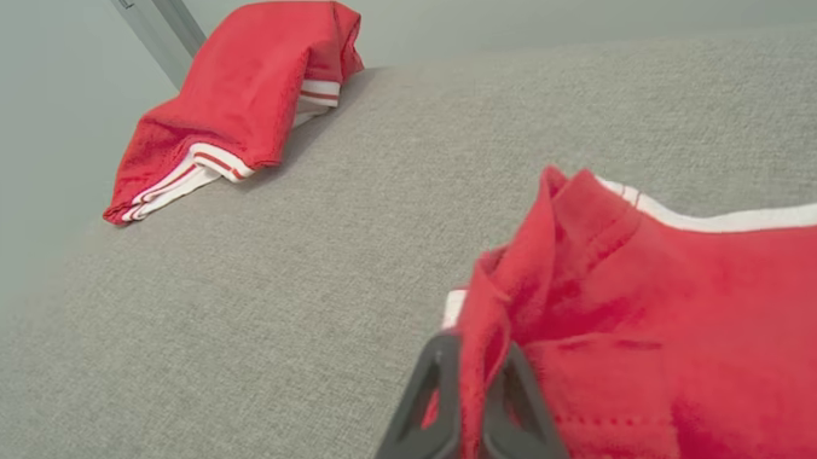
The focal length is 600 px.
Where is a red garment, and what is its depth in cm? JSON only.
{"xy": [276, 60], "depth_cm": 42.0}
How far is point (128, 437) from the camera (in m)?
0.275
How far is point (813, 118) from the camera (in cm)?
23.9
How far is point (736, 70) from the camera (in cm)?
29.0
